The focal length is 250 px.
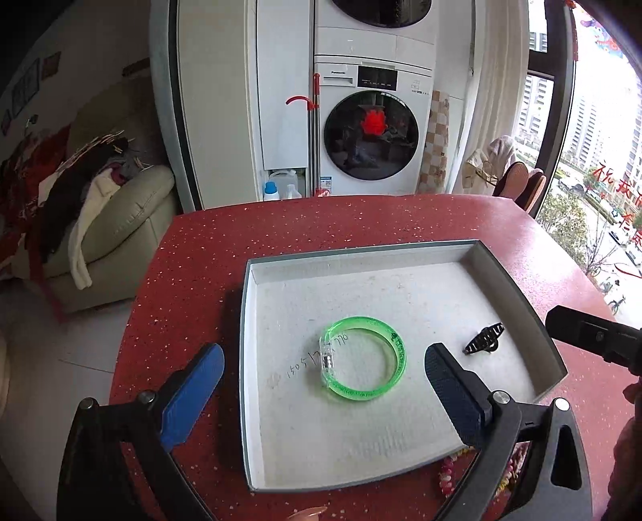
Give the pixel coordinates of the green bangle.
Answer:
(363, 358)

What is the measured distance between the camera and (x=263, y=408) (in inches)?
6.75

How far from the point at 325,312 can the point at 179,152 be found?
37.69 inches

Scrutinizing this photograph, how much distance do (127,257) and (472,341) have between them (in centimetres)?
96.7

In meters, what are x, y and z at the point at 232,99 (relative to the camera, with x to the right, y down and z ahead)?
(-0.327, -0.621, 0.679)

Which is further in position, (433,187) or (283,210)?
(433,187)

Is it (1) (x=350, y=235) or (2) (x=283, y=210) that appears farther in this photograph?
(2) (x=283, y=210)

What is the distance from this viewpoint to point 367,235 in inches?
13.42

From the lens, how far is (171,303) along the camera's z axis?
0.250 m

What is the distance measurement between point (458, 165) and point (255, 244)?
1532 millimetres

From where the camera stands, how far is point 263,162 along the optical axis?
3.832 feet

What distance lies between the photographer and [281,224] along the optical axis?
1.178 ft

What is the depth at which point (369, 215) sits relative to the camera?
38.2 centimetres

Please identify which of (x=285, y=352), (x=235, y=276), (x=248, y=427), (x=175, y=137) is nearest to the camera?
(x=248, y=427)

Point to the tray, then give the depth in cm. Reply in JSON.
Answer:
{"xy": [257, 280], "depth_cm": 26.2}

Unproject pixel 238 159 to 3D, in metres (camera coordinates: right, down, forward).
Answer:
(-0.331, -0.447, 0.854)

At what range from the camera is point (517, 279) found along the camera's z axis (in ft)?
0.922

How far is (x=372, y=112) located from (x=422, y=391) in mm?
1208

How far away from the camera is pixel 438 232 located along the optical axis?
0.354 metres
